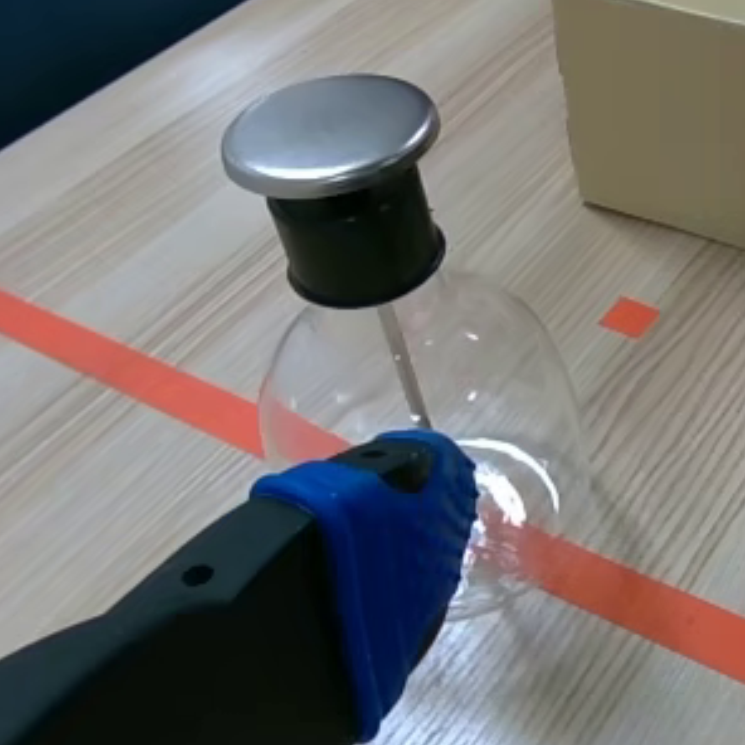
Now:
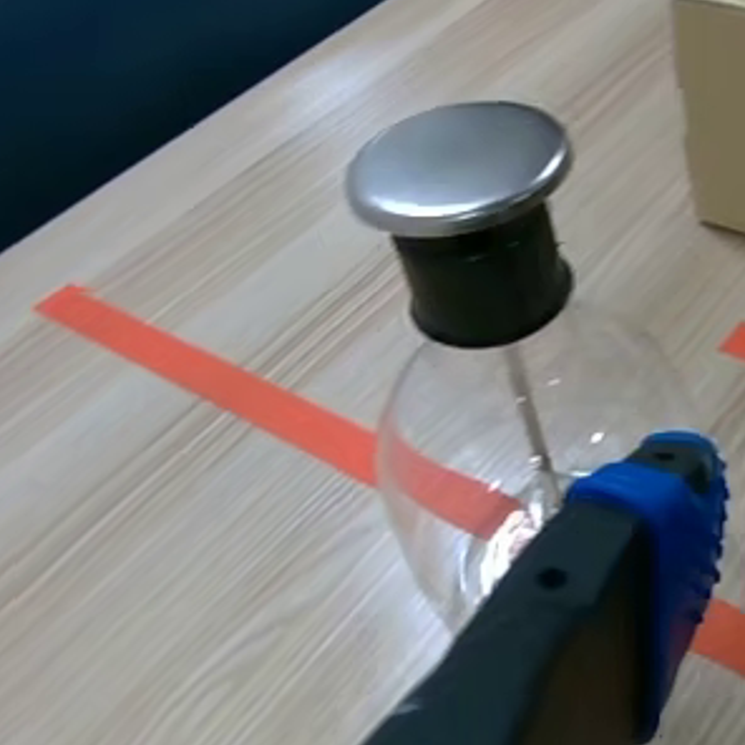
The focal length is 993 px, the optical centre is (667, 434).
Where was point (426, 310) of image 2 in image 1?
[300, 271]
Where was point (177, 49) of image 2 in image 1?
[56, 27]
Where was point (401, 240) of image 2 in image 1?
[275, 202]
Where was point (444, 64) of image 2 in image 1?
[334, 48]
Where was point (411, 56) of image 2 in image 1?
[301, 40]
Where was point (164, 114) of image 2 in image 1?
[44, 93]
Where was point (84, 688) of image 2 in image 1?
out of view
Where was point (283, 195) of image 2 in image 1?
[169, 175]
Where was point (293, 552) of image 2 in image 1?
[180, 521]
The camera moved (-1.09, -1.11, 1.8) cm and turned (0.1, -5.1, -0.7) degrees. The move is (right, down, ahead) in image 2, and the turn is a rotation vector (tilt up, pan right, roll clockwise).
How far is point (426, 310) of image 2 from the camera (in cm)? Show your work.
In image 1: (300, 271)
Lens distortion: small
Corrected for the turn = (300, 271) rotated by (-0.1, 5.1, 0.7) degrees = (400, 274)
Parallax in y = 274 - 310 = -36 px
Pixels from centre = 274 - 434 = -160 px
Depth = (focal length * move down - pixels from centre * move ahead) / parallax = (993 * (-1.11) - (-160) * 1.8) / (-36) = (-1102.23 - (-288)) / (-36) = -814.23 / (-36) = 22.6 cm
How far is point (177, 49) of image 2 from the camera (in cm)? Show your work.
In image 1: (56, 27)
Lens distortion: too large to triangulate
Depth by eye ~ 60.3 cm
